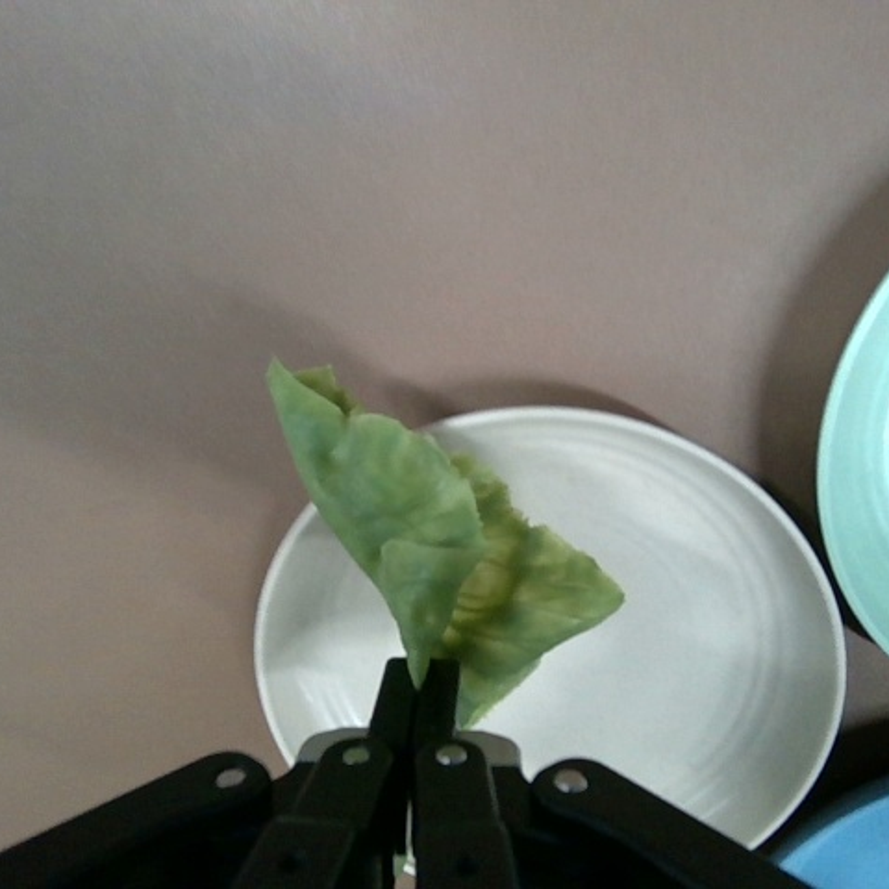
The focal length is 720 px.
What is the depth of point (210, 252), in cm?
23.3
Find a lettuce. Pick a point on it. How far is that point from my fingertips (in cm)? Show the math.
Where the fingertips would meet: at (421, 723), depth ≈ 16.4 cm
Lettuce: at (484, 588), depth ≈ 16.4 cm
Ahead = object depth − fingertip depth = 16.4 − 16.4 = 0.0 cm
Right of the fingertips ≈ 1.4 cm
Down from the fingertips ≈ -3.1 cm
Distance = √(ahead² + right² + down²) = √(0.0² + 1.4² + (-3.1)²) = 3.4 cm
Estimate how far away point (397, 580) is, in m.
0.146
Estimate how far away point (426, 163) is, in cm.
21.7
